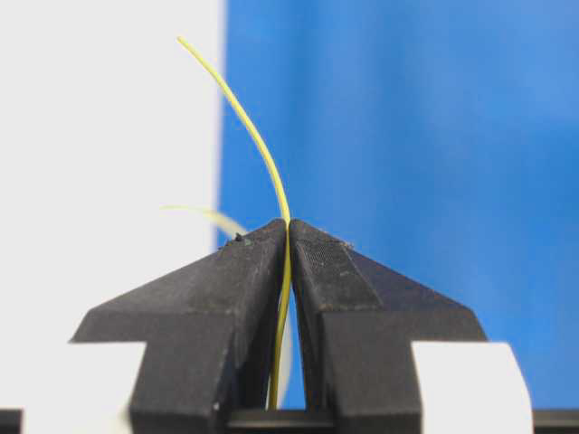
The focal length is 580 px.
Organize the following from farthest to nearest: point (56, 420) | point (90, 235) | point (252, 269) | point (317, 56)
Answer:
point (317, 56)
point (90, 235)
point (252, 269)
point (56, 420)

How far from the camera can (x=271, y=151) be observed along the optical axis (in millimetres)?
290

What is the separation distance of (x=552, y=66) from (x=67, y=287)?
0.28 m

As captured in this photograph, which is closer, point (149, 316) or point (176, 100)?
point (149, 316)

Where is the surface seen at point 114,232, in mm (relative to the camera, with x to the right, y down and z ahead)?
(-78, 9, 271)

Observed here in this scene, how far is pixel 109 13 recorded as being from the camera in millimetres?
279

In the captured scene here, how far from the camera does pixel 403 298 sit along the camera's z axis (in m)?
0.08

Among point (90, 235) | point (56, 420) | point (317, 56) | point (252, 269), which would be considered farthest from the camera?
point (317, 56)

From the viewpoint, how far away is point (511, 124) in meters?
0.32

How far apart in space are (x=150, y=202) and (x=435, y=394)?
0.745ft

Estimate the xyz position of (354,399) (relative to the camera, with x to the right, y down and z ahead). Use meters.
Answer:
(0.008, 0.021, 0.063)

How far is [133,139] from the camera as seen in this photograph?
10.89 inches

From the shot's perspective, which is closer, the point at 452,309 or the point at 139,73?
the point at 452,309

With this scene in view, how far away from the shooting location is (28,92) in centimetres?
25.2

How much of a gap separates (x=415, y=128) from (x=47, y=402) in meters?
0.27

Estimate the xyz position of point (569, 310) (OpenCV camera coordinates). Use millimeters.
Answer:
(159, 54, 314)

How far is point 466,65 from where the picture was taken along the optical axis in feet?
1.03

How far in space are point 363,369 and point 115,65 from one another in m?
0.24

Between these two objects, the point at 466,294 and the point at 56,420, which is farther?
the point at 466,294

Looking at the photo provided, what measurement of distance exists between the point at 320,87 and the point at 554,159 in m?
0.14

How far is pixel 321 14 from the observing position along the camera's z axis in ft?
0.99

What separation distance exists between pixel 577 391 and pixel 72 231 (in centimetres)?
27.8

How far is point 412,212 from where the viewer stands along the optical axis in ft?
0.99
